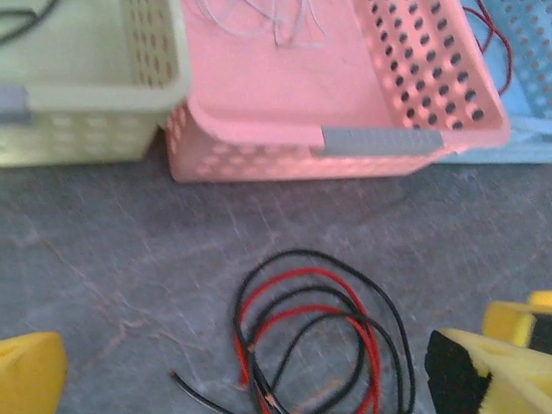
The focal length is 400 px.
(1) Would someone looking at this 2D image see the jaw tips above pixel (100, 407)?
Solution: Yes.
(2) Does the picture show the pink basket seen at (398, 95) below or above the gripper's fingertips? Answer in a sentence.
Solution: The pink basket seen at (398, 95) appears above the gripper's fingertips in the picture.
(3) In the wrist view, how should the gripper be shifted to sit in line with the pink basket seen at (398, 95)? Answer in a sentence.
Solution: In the wrist camera view, aligning the jaws with the pink basket takes a move of 0.126 metres right and 0.013 metres up.
